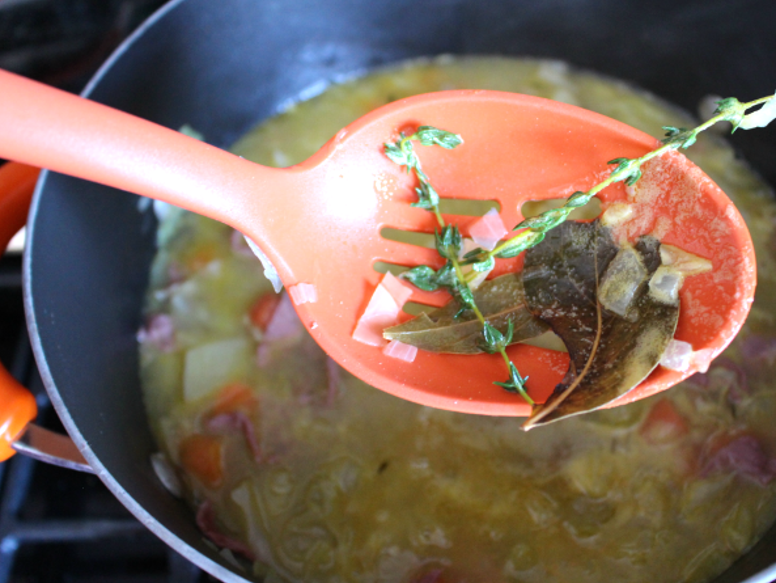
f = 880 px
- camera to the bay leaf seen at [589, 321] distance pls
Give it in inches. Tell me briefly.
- The bay leaf seen at [589, 321] is at a depth of 7.9 in.
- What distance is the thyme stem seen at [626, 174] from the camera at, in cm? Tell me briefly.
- From the viewpoint of this photo, the thyme stem seen at [626, 174] is 19.7 cm away.
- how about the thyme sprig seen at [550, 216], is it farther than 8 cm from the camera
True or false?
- true
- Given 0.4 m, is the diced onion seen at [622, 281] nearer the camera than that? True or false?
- true
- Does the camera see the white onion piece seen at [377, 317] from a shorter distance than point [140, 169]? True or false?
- false
